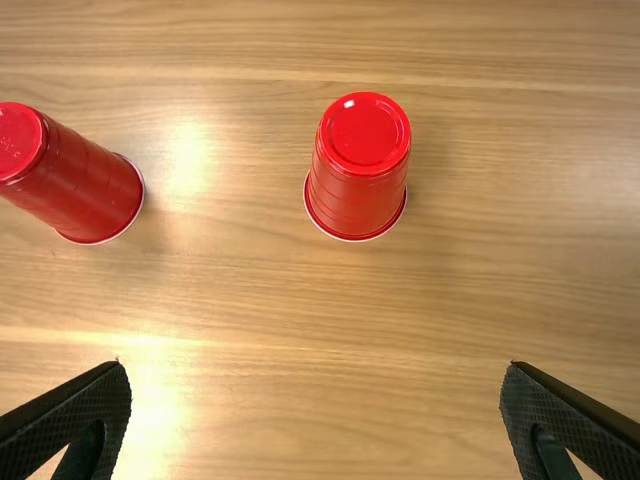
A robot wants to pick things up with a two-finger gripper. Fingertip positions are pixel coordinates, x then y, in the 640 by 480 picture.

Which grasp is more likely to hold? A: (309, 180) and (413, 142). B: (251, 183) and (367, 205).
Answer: A

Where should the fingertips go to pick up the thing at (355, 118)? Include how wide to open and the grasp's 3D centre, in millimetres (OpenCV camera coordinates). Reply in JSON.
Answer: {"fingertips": [[302, 156], [418, 175]], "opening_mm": 87, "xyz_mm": [34, -56, 286]}

